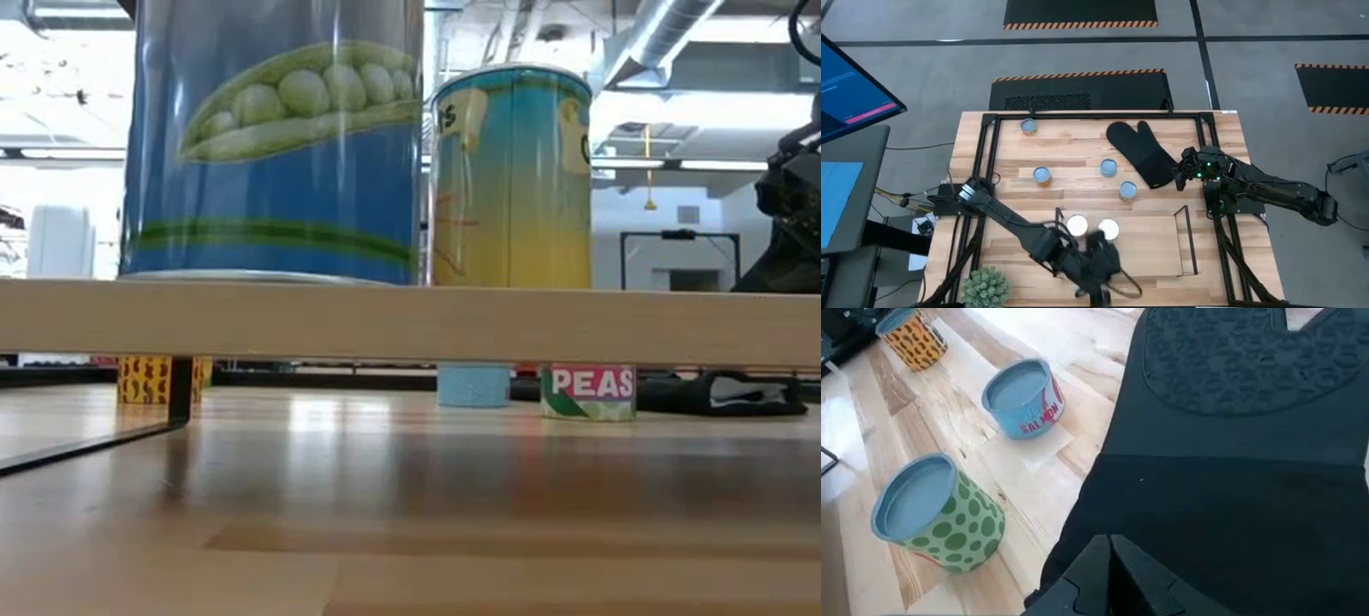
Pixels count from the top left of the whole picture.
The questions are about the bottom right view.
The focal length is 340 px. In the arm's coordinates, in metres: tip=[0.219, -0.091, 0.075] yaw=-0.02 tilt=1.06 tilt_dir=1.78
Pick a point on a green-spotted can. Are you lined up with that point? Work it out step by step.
Green-spotted can: pixel (939, 515)
Going straight down, the gripper lands at: (1154, 615)
Offset right in the picture ≈ -0.108 m
Offset up in the picture ≈ 0.058 m
Picture right, in the arm's axes = (cos(yaw), sin(yaw)) = (cos(-0.02), sin(-0.02)) = (1.000, -0.020)
Picture up, in the arm's axes = (-sin(yaw), cos(yaw)) = (0.020, 1.000)
Move = offset right × picture right + offset up × picture up = -0.108 × (1.000, -0.020) + 0.058 × (0.020, 1.000) = (-0.107, 0.060) m
Goal = tip + move = (0.219, -0.091) + (-0.107, 0.060) = (0.112, -0.031) m
Distance to move = √((-0.107)² + 0.060²) = 0.123 m
Lined up (within 0.02 m)? 0.123 ≥ 0.02, so no
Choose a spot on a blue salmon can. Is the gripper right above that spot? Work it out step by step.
Blue salmon can: pixel (1024, 396)
Going straight down, the gripper lands at: (1154, 615)
Offset right in the picture ≈ -0.082 m
Offset up in the picture ≈ 0.187 m
Picture right, in the arm's axes = (cos(yaw), sin(yaw)) = (cos(-0.02), sin(-0.02)) = (1.000, -0.020)
Picture up, in the arm's axes = (-sin(yaw), cos(yaw)) = (0.020, 1.000)
Move = offset right × picture right + offset up × picture up = -0.082 × (1.000, -0.020) + 0.187 × (0.020, 1.000) = (-0.078, 0.189) m
Goal = tip + move = (0.219, -0.091) + (-0.078, 0.189) = (0.141, 0.098) m
Distance to move = √((-0.078)² + 0.189²) = 0.204 m
Lined up (within 0.02 m)? 0.204 ≥ 0.02, so no
